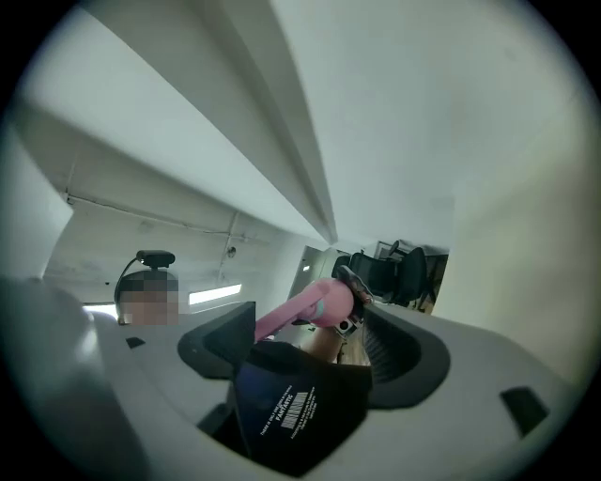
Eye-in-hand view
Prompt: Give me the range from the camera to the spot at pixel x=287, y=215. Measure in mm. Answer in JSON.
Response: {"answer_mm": 1165}

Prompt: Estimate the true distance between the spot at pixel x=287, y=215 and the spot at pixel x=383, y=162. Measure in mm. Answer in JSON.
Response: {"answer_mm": 853}

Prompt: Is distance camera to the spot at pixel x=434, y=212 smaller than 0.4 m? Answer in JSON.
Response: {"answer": false}

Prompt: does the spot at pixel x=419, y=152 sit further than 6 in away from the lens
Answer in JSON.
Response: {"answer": true}

